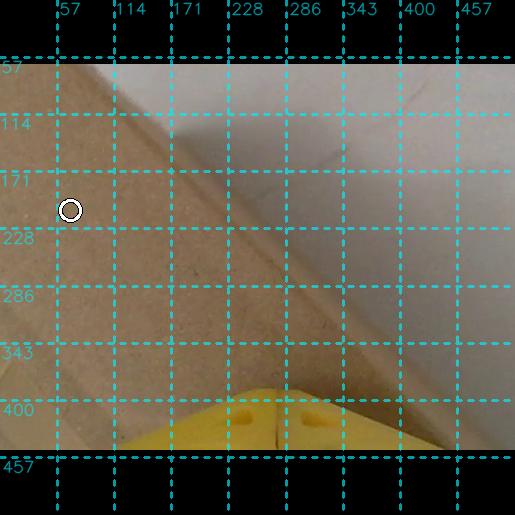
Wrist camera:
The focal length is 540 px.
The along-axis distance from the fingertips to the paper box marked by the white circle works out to 0.029 metres.
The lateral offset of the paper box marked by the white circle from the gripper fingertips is 0.043 metres left.
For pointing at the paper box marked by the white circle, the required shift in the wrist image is up.
